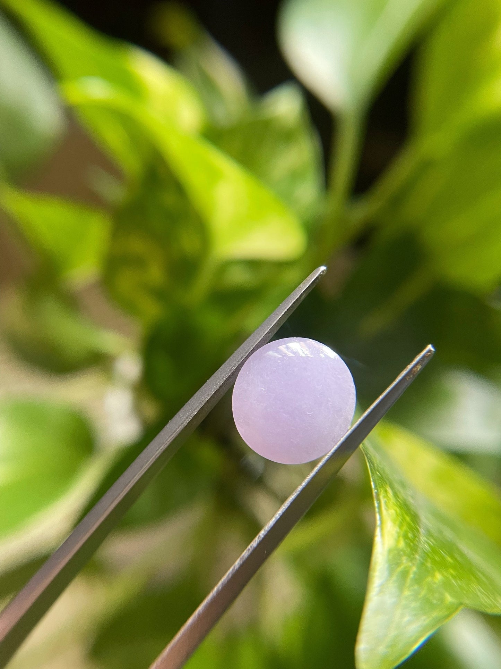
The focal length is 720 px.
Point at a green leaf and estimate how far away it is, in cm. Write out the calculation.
Location: (210, 185)
Endpoints: (84, 79), (294, 257)
Size in pixels = sqrt((294 - 84)**2 + (257 - 79)**2) = 275 px
True size ~ 5.7 cm
Distance = focal length * true size / size in pixels = 720 * 5.7 / 275 = 14.9 cm
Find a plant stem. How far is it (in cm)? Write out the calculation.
Location: (340, 181)
Endpoints: (325, 260), (353, 111)
Size in pixels = sqrt((353 - 325)**2 + (260 - 111)**2) = 152 px
True size ~ 4.2 cm
Distance = focal length * true size / size in pixels = 720 * 4.2 / 152 = 19.9 cm
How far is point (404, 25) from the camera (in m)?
0.185
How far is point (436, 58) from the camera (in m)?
0.187
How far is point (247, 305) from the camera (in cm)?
18.1
